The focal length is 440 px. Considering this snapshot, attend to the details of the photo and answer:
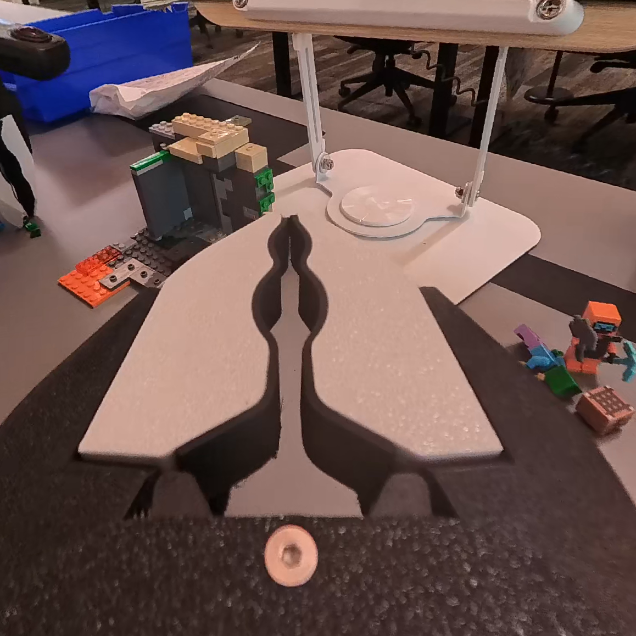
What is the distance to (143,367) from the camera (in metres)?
0.078

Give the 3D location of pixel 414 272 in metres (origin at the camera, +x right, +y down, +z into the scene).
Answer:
(0.069, -0.036, 0.322)

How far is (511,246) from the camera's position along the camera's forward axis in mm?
340

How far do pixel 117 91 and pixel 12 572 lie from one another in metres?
0.546

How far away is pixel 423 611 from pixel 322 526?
1.3cm

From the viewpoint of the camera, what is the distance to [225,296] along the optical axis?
93mm

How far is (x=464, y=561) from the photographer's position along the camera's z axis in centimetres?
5.5

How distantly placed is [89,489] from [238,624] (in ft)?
0.089

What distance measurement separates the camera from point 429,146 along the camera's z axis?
1.549 ft

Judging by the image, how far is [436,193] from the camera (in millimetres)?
391

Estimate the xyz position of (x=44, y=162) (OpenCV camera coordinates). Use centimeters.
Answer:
(-32.2, -18.5, 47.8)

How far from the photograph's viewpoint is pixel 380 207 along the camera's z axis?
1.212ft

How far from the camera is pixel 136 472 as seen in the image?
6.5 centimetres

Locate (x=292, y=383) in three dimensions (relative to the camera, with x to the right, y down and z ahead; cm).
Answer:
(-1.6, 3.4, 26.5)

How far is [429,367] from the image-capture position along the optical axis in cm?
8.1
